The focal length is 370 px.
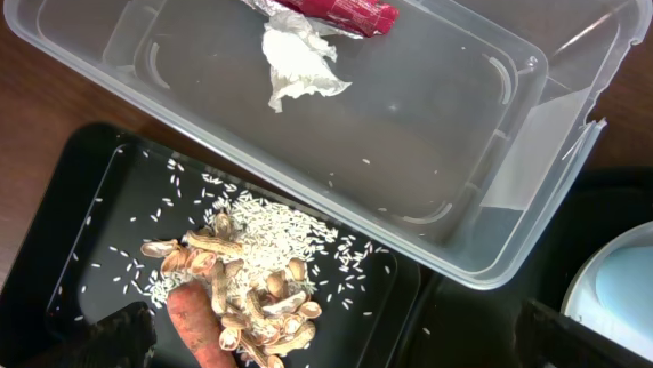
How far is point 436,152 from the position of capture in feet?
0.96

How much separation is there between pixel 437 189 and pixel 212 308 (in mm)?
196

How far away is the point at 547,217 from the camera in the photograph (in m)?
0.19

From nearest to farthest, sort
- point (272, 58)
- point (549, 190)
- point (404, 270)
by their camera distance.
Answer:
point (549, 190) → point (272, 58) → point (404, 270)

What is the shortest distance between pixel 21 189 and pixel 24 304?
97mm

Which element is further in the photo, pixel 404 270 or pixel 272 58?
pixel 404 270

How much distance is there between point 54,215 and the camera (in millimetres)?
280

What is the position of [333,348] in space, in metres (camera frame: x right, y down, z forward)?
(0.006, 0.129, 0.290)

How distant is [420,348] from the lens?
0.938ft

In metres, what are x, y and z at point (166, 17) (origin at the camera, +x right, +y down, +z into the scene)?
(-0.134, -0.139, 0.313)

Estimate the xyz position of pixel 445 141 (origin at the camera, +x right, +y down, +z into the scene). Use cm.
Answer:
(9.5, -3.4, 29.4)

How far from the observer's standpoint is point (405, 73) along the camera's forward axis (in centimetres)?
29.9

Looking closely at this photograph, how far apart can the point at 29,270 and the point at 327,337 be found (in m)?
0.23

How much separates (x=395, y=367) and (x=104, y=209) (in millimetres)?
265

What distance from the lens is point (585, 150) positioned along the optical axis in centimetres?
18.9

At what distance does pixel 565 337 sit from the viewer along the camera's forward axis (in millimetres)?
73

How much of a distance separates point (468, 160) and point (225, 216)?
19.9cm

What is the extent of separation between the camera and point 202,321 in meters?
0.27

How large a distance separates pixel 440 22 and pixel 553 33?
84 mm

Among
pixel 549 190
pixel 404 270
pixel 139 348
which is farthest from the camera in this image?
pixel 404 270

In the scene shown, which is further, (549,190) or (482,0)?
(482,0)

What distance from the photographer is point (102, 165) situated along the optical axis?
0.30 m
